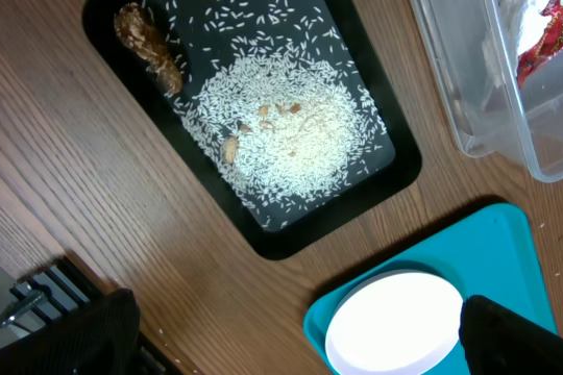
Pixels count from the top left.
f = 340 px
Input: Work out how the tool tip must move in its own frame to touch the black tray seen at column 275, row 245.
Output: The hand-frame displacement from the fingertips to the black tray seen at column 275, row 245 is 2.8 cm to the left, 14.3 cm down and 23.0 cm forward.
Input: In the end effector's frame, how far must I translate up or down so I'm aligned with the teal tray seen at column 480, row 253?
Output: In gripper coordinates, the vertical correction needed to align with the teal tray seen at column 480, row 253 is 19.3 cm down.
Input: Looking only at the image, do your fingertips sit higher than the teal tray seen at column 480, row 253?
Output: No.
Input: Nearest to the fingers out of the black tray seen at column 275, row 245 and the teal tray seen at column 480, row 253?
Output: In the comparison of the black tray seen at column 275, row 245 and the teal tray seen at column 480, row 253, the gripper's nearest is the black tray.
